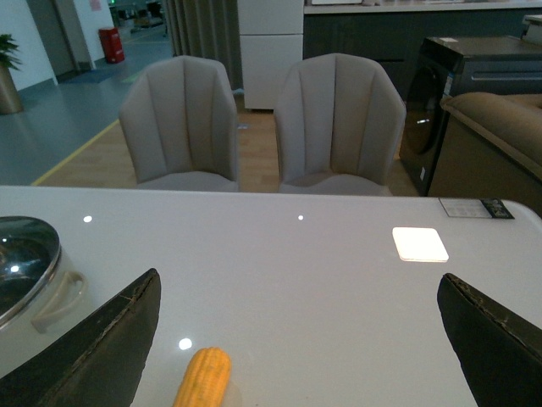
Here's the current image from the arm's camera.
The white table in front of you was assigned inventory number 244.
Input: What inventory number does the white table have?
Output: Number 244
Input: Please estimate how far the surface at x=488, y=331 lies from the corn at pixel x=204, y=381. Give it in inches. Round it. Spell it out.
Output: Fourteen inches.
Input: Estimate the distance between the camera and the surface at x=240, y=355. Give it in inches. Round it. Spell it out.
Output: Eighteen inches.
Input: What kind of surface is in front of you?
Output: A glossy white tabletop
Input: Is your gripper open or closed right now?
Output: Open
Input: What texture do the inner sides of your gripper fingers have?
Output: They look black with a fine, ridged or woven-looking texture.
